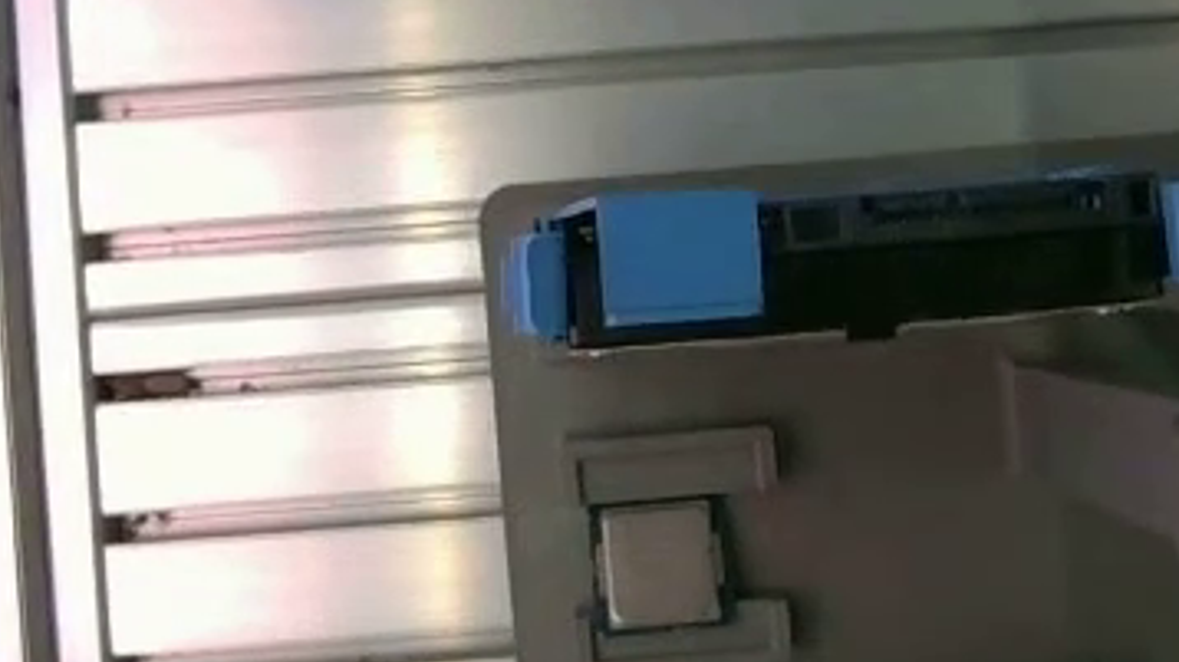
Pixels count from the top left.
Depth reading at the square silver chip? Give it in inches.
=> 13.9
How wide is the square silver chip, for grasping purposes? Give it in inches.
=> 1.4
